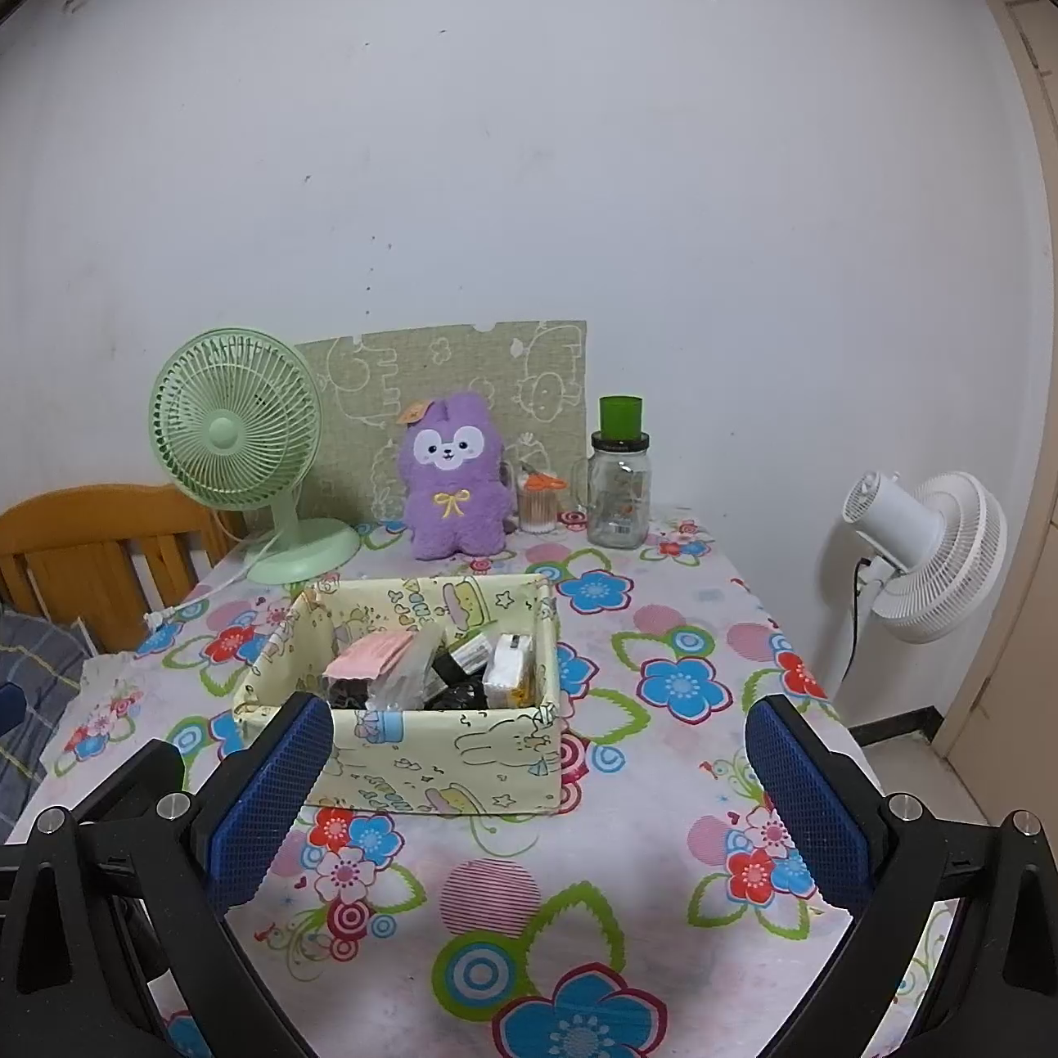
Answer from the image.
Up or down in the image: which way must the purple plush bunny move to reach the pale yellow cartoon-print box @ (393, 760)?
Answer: down
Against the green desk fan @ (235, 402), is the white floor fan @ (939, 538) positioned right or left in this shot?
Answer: right
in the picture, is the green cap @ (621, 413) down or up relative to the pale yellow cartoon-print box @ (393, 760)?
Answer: up
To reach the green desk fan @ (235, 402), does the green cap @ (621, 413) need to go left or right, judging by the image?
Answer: left
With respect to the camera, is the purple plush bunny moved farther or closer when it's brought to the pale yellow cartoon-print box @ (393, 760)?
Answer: closer
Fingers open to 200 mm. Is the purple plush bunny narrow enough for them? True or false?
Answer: true
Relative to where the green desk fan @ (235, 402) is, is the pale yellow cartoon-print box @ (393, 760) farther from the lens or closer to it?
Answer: closer
